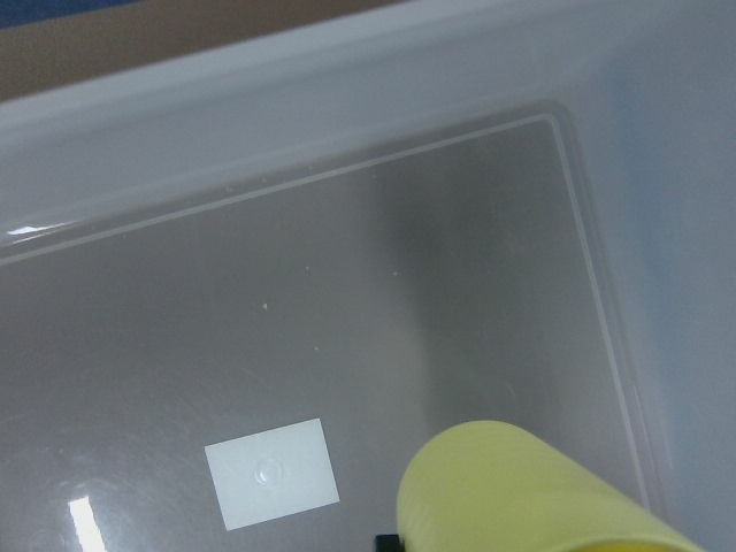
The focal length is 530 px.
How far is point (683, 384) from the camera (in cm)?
20.1
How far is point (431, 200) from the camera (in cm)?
20.4
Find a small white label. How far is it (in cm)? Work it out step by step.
Position in the image: (271, 474)
Opposite edges: (215, 488), (329, 460)
Size in pixels = sqrt((329 - 215)^2 + (488 - 460)^2) = 117 px
Physical size ≈ 4.5 cm
Distance from the camera = focal length * physical size / size in pixels = 530 * 4.5 / 117 = 20.4 cm
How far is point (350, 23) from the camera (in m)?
0.103
